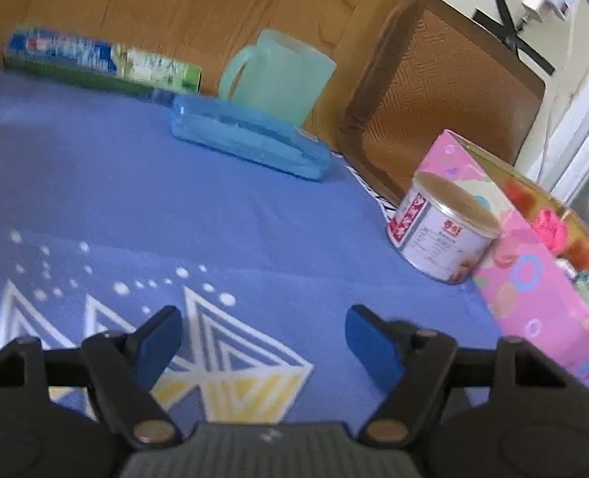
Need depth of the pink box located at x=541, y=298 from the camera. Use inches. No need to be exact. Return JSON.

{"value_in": 10}

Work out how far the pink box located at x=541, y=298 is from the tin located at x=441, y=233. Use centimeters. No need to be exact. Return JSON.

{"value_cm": 9}

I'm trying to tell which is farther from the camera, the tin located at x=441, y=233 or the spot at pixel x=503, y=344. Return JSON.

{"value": "tin located at x=441, y=233"}

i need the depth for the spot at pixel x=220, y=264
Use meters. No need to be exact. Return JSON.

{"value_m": 0.21}

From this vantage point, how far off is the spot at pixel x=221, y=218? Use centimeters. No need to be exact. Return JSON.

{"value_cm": 24}

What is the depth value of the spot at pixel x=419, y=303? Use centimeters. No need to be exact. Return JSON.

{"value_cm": 26}

